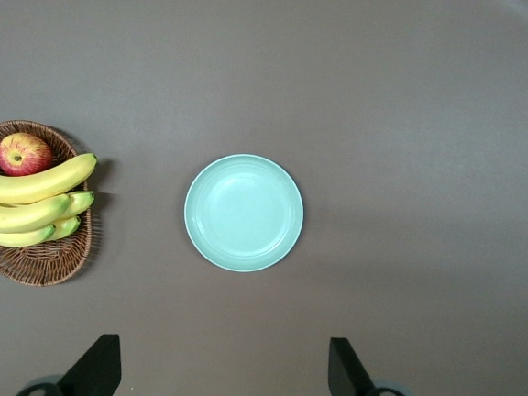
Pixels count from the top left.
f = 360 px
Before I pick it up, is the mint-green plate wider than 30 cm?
No
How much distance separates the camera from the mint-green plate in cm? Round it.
Somewhere near 61 cm.
